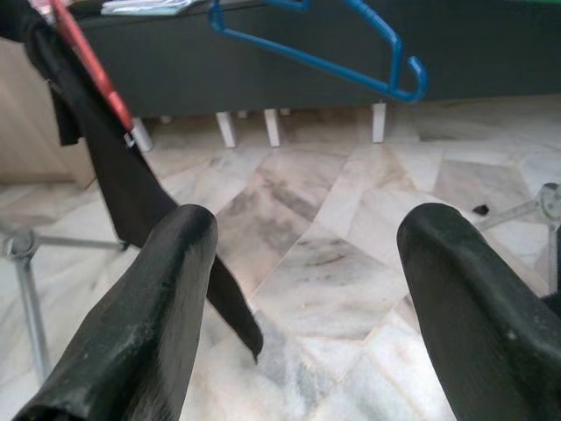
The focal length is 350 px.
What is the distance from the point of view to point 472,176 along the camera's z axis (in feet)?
3.672

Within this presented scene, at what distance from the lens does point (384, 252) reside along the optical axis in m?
0.962

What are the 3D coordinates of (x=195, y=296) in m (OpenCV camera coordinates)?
(-0.021, 0.020, 0.084)

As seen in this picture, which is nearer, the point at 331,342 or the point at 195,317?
the point at 195,317

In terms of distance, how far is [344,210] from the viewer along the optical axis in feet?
3.587

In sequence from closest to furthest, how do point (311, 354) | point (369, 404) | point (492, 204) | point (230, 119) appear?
point (369, 404) < point (311, 354) < point (492, 204) < point (230, 119)

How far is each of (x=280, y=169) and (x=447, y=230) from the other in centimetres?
120.9

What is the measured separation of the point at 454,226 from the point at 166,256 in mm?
68

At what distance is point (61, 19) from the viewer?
14.12 inches

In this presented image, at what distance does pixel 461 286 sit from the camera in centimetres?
7.2

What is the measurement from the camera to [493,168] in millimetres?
1132

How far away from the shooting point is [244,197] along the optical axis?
120.1 cm

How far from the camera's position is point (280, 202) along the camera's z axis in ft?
3.813

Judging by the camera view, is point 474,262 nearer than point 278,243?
Yes

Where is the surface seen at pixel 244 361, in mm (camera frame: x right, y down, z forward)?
(-85, 344, 805)

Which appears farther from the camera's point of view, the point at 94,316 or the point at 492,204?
the point at 492,204

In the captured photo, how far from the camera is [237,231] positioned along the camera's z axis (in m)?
1.098

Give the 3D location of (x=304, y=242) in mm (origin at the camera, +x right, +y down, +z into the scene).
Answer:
(65, 91, 1028)

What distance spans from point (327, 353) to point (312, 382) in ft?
0.238

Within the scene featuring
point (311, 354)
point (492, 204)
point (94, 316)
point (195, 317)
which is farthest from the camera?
point (492, 204)

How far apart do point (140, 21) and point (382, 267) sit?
3.191 ft

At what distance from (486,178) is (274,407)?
0.912 metres

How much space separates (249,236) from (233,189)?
0.782ft
